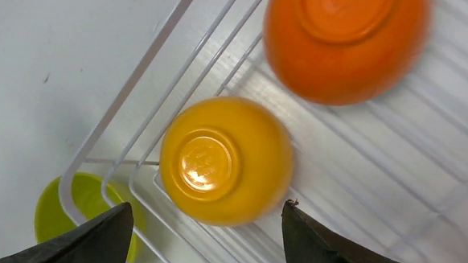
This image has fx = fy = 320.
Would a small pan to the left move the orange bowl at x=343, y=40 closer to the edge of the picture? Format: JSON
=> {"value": "yes"}
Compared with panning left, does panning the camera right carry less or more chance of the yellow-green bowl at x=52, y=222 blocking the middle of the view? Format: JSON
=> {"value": "less"}
